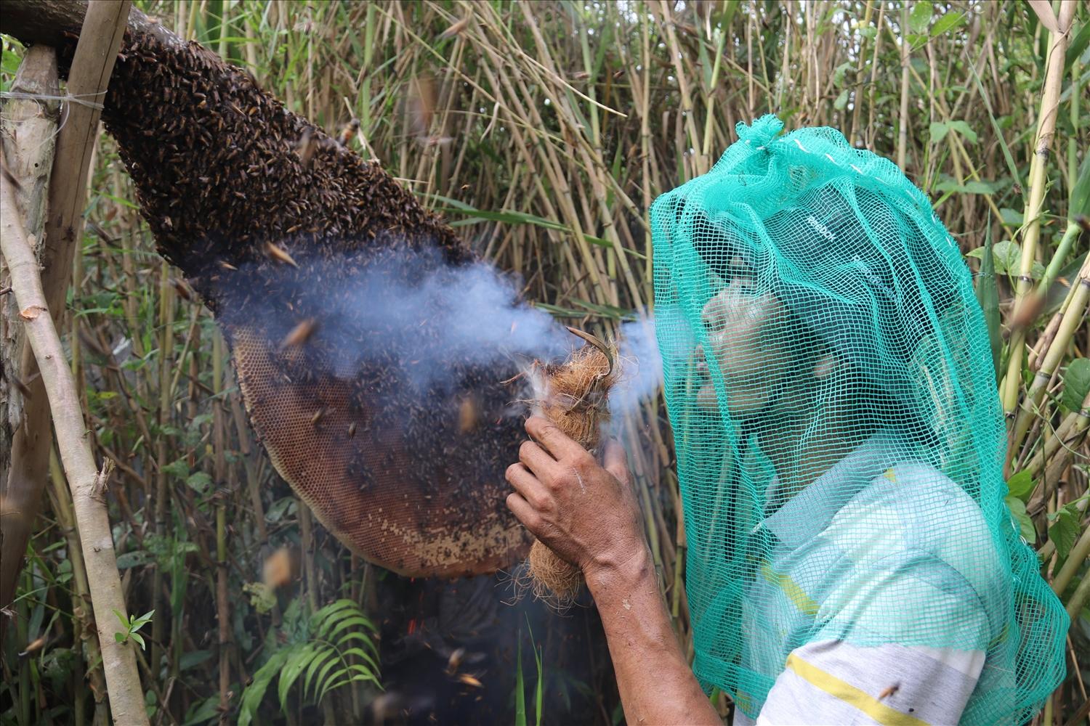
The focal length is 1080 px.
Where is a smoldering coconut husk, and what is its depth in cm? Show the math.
Position in the image: (578, 421)
Edge pixels: (549, 600), (584, 335)
Size in the image = sqrt((584 - 549)^2 + (600 - 335)^2) = 267 px
Physical size ≈ 23.1 cm
Distance from the camera = focal length * physical size / size in the image = 1080 * 23.1 / 267 = 93.4 cm
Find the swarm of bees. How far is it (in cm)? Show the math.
Position in the image: (278, 315)
Edge pixels: (147, 36), (479, 571)
Size in the image = sqrt((479 - 147)^2 + (571 - 36)^2) = 630 px
Physical size ≈ 55.9 cm
Distance from the camera = focal length * physical size / size in the image = 1080 * 55.9 / 630 = 95.8 cm
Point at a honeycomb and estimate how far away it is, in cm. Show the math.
Position in the image: (378, 470)
Edge pixels: (232, 357), (511, 562)
Size in the image = sqrt((511 - 232)^2 + (562 - 357)^2) = 346 px
Physical size ≈ 32.3 cm
Distance from the camera = focal length * physical size / size in the image = 1080 * 32.3 / 346 = 100.8 cm
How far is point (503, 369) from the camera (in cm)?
107.9
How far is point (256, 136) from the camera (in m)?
0.910
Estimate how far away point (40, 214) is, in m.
0.811
